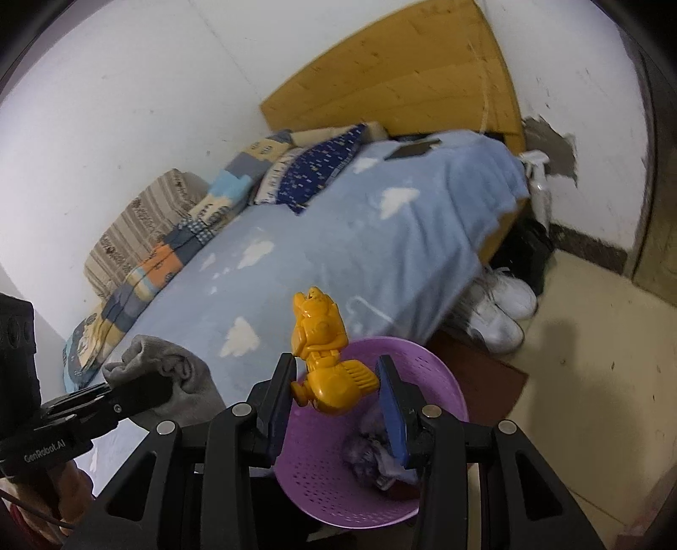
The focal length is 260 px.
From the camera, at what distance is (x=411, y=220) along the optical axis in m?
0.400

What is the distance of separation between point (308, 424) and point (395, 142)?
0.752m

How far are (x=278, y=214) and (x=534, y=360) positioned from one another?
81.9 cm

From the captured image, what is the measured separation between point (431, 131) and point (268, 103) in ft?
3.245

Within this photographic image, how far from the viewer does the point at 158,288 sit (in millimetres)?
951

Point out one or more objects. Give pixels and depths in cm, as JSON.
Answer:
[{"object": "sock", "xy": [169, 372], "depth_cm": 11.8}, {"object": "dark bag", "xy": [529, 249], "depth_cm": 47.6}]

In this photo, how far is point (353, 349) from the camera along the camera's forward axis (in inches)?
11.91

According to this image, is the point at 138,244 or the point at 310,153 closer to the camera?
the point at 310,153

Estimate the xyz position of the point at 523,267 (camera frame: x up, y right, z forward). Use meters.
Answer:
(0.060, 0.472, 0.518)

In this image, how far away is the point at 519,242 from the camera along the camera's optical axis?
1.610 feet

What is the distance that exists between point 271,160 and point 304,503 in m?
1.113

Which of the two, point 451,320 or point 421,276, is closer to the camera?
point 421,276

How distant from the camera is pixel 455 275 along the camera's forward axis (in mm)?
385

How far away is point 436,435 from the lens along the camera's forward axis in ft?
0.227

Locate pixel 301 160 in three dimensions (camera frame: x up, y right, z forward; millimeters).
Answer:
(432, -105, 779)

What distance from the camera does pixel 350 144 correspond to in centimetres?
70.1

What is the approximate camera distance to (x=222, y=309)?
532 mm

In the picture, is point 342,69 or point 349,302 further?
point 342,69
